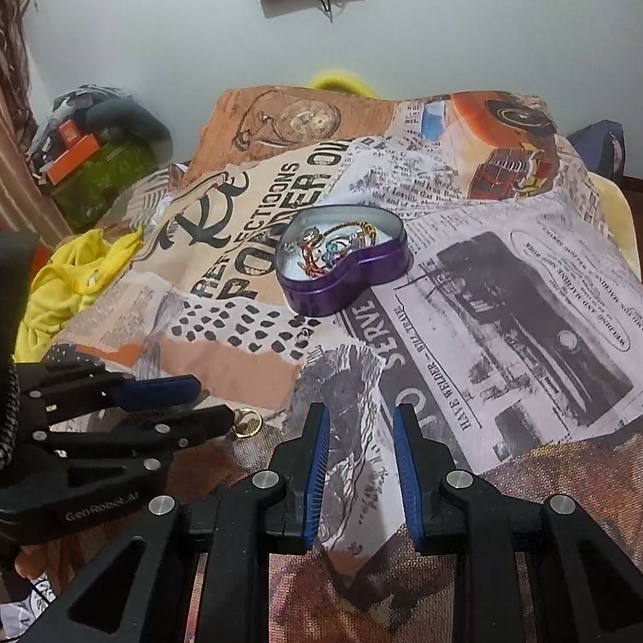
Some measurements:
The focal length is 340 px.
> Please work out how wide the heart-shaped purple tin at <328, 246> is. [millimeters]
Approximately 98 mm.
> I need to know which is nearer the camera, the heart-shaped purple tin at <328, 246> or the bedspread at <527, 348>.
That would be the bedspread.
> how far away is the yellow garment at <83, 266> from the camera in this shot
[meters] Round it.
That's 0.52 m.
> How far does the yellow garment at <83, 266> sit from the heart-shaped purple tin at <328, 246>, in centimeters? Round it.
approx 60 cm
